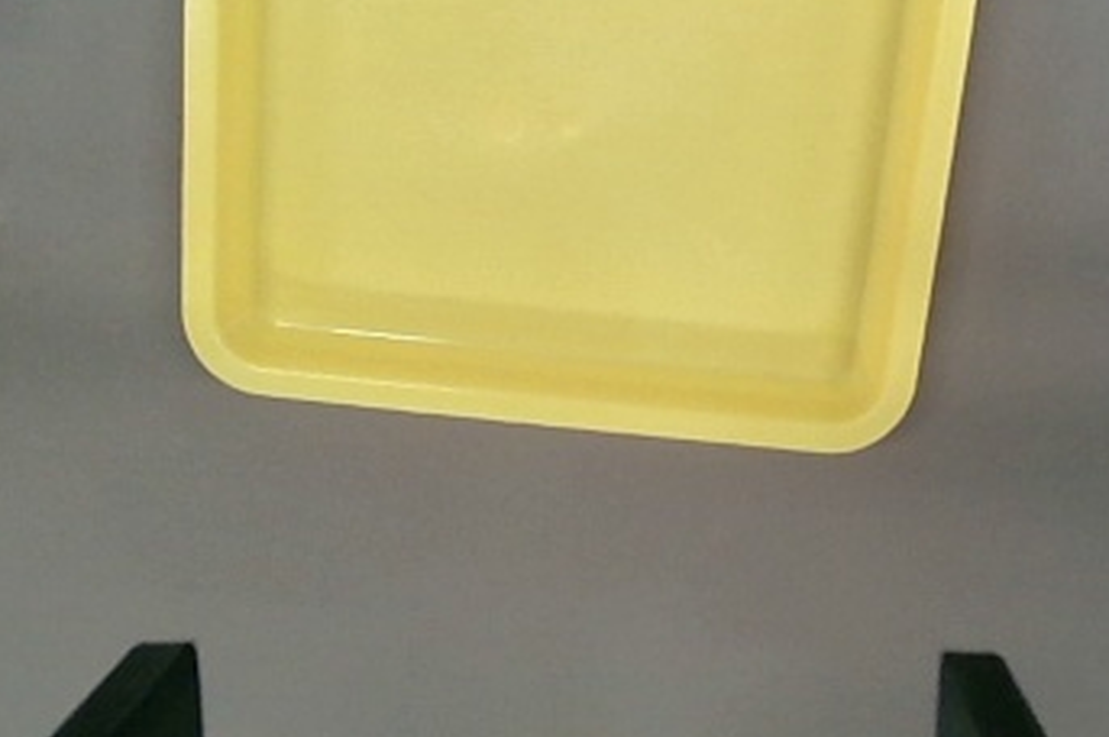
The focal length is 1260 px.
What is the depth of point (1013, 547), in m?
0.61
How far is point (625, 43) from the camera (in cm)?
55.8
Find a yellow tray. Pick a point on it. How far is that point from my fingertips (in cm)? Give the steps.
Where the fingertips would meet: at (585, 680), depth ≈ 16.4 cm
Yellow tray: at (570, 114), depth ≈ 56.6 cm
Ahead = object depth − fingertip depth = 56.6 − 16.4 = 40.2 cm
Right of the fingertips ≈ -3.3 cm
Down from the fingertips ≈ -10.9 cm
Straight-line distance = √(ahead² + right² + down²) = √(40.2² + (-3.3)² + (-10.9)²) = 41.8 cm
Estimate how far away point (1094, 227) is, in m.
0.57
